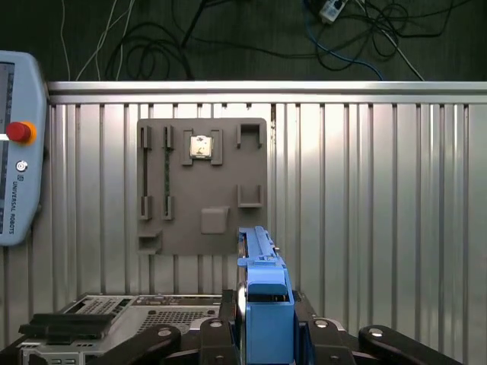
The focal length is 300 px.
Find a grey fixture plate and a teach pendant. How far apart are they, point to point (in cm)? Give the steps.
Grey fixture plate: at (202, 186), depth ≈ 48.1 cm
Teach pendant: at (19, 151), depth ≈ 45.0 cm
Difference in the image plane ≈ 27.8 cm
Depth difference = 48.1 − 45.0 = 3.1 cm
Distance = √(difference in the image plane² + depth difference²) = √(27.8² + 3.1²) = 28.0 cm
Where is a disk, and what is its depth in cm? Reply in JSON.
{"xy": [262, 298], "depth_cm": 13.3}
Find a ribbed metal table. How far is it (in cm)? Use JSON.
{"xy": [380, 197], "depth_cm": 49.3}
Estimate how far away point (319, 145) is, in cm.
49.2
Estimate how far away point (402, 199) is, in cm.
49.3
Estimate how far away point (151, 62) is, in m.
1.334
